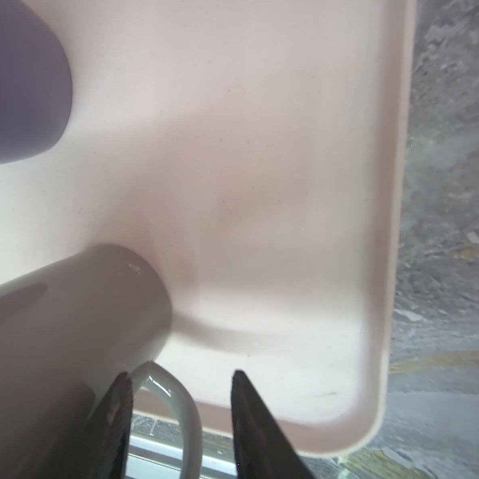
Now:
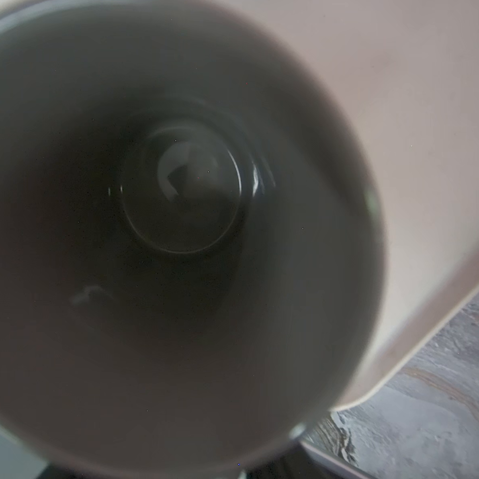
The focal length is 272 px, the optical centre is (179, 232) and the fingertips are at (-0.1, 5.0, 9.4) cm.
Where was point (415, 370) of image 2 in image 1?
[444, 355]
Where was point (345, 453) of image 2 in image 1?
out of view
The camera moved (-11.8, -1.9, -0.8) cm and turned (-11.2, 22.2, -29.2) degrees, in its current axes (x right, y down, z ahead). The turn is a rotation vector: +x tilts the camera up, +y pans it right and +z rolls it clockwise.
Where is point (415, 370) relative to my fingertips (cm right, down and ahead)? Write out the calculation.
In image 1: (444, 355)
Lens distortion: small
Without the rotation = (444, 355) rotated by (11.2, -22.2, 29.2) degrees = (228, 340)
Disparity in x = 228 - 415 = -187 px
Pixels from centre = 228 - 179 = 49 px
Depth = (focal length * move right - pixels from centre * move ahead) / disparity = (272 * (-11.8) - 49 * (-0.8)) / (-187) = (-3209.6 - (-39.2)) / (-187) = -3170.4 / (-187) = 17.0 cm
Right of the camera ≈ 14.8 cm
Down from the camera ≈ 8.1 cm
From the fingertips = (right, down, depth) - fingertips = (14.8, 8.1, 17.0) - (-0.1, 5.0, 9.4) = (14.9, 3.1, 7.6) cm
Between the fingers? no
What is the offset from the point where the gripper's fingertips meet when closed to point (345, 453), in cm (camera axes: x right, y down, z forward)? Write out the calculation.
In image 1: out of view, so can't triangulate
Depth ≈ 19.6 cm
Right of the camera ≈ 12.0 cm
Down from the camera ≈ 15.0 cm
From the fingertips = (right, down, depth) - fingertips = (12.0, 15.0, 19.6) - (-0.1, 5.0, 9.4) = (12.1, 10.0, 10.2) cm
Between the fingers? no
